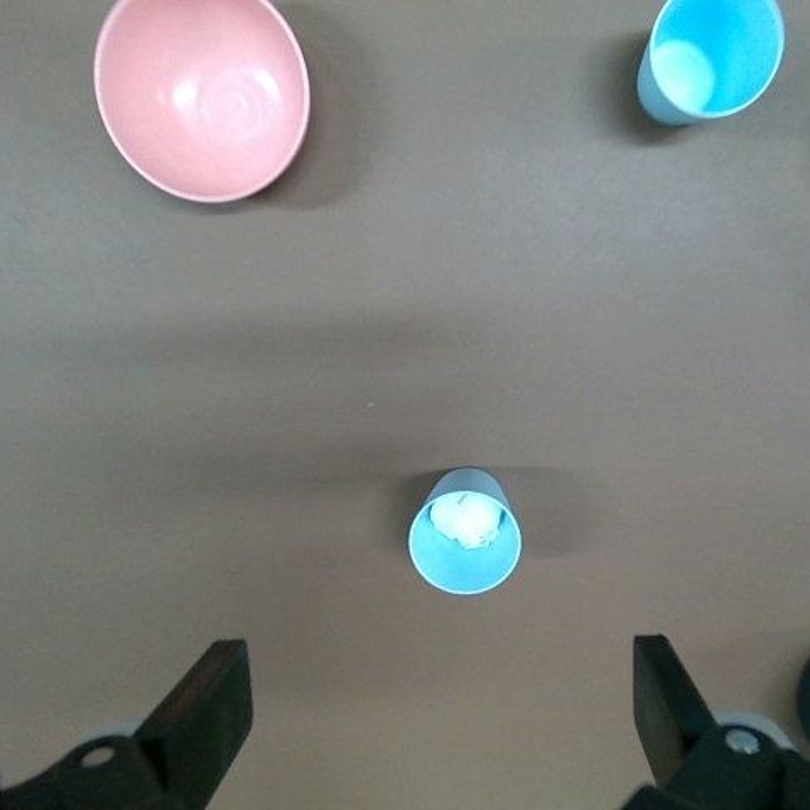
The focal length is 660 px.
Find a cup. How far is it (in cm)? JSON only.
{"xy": [712, 54], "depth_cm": 43.7}
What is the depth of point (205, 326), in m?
0.49
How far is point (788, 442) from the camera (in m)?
0.51
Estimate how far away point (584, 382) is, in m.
0.50
